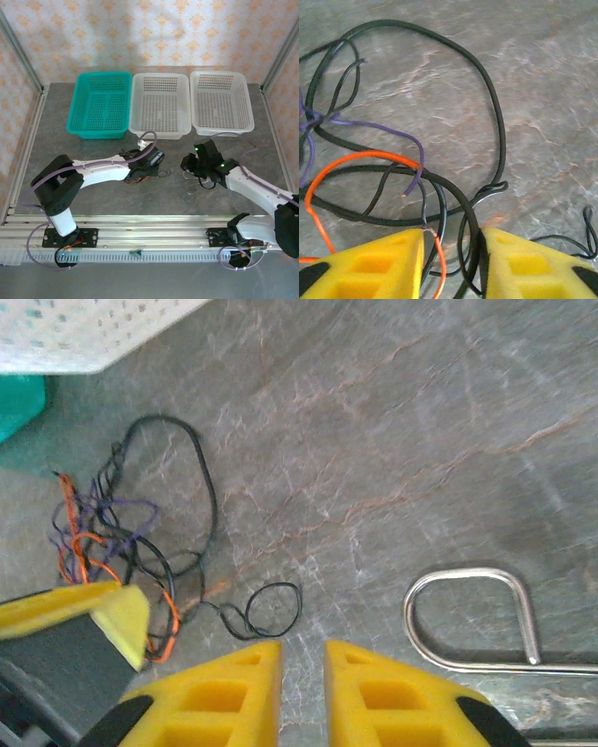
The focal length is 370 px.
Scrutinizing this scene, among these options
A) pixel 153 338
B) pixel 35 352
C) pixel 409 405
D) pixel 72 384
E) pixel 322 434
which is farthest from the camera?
pixel 72 384

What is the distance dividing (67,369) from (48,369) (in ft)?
0.04

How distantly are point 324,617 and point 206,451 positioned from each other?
11.3 centimetres

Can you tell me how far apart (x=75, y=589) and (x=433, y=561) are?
18.2 centimetres

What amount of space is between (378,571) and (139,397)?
0.635 ft

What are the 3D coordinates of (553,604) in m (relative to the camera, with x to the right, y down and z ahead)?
(0.086, 0.029, 0.125)

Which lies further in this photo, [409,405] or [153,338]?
[153,338]

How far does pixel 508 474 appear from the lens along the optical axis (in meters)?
0.13

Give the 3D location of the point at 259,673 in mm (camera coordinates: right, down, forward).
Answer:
(-9, 30, 72)

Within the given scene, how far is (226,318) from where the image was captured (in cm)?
19.7

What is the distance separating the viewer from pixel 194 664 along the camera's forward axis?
22.5 centimetres

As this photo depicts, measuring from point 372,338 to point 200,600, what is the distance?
0.17 m

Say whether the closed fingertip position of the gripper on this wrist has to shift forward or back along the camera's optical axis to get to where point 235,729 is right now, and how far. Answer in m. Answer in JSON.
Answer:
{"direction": "back", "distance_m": 0.039}

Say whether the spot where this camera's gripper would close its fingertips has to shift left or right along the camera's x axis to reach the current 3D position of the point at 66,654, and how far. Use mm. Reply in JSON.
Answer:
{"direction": "left", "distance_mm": 92}

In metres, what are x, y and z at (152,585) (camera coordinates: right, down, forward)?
(-0.100, 0.044, 0.243)

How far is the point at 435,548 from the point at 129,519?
20.5 cm

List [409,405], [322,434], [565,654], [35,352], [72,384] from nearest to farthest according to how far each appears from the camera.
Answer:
[565,654], [409,405], [322,434], [35,352], [72,384]

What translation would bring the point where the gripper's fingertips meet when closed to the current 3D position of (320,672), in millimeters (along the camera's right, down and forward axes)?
(8, 39, 84)

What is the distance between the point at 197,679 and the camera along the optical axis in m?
0.07

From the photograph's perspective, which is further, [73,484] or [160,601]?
[73,484]

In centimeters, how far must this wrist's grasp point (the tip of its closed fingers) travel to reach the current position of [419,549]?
7.6

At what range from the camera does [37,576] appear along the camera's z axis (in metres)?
0.34

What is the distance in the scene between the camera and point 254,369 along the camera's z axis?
0.618 ft

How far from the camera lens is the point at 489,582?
13.5 centimetres

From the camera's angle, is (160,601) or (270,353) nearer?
(270,353)

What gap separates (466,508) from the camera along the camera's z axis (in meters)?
0.14

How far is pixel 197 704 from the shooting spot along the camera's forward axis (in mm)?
71
